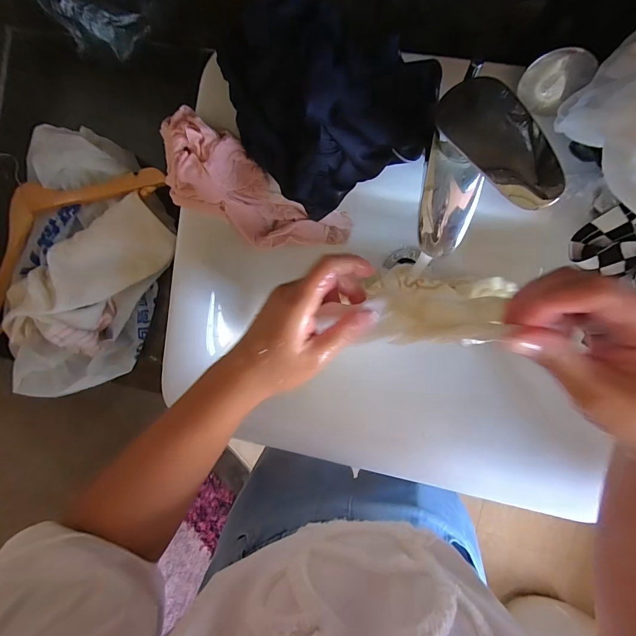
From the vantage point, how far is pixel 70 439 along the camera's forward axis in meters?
0.621

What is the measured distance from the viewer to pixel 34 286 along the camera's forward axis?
18.27 inches

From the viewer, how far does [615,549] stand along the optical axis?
0.792ft

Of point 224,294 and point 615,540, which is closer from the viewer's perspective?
point 615,540

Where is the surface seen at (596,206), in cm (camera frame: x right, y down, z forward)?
(26.0, -10.4, 33.0)

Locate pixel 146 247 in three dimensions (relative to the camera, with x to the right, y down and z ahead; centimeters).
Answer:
(-23.1, -9.5, 47.6)

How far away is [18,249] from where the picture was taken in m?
0.523

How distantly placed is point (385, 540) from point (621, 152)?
1.112ft

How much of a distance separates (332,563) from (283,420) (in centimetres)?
20.5

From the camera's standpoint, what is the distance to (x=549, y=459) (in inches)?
14.04

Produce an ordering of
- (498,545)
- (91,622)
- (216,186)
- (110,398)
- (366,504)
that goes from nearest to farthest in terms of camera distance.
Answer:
1. (91,622)
2. (216,186)
3. (366,504)
4. (110,398)
5. (498,545)

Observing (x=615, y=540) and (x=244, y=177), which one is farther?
(x=244, y=177)

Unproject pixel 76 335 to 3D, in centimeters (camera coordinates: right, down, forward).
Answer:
(-32.6, 2.3, 47.9)

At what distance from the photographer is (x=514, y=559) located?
1.106 metres

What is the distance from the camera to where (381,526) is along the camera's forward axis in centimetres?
28.5

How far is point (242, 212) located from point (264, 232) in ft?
0.127

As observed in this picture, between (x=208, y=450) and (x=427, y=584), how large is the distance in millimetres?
176

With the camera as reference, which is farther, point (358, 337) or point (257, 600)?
point (358, 337)

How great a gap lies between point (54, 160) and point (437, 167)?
463mm

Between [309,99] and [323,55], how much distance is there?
38 millimetres

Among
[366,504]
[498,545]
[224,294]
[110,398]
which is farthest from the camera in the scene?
[498,545]

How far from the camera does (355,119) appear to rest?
0.290 meters

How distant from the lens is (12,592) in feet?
0.717
